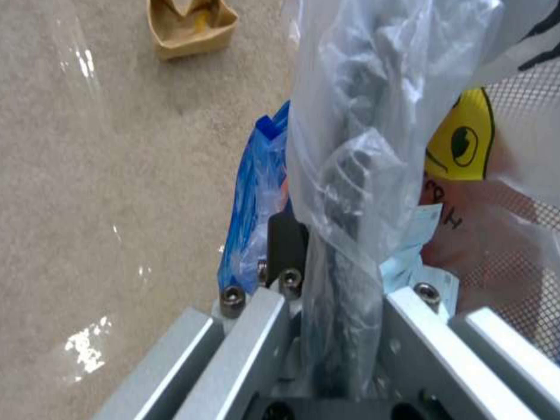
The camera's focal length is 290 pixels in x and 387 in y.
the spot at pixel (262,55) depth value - 567 millimetres.
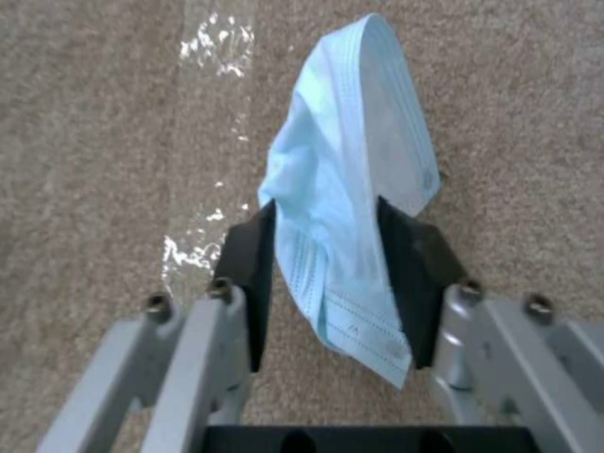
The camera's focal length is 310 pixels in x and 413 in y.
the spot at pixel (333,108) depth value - 124 millimetres.
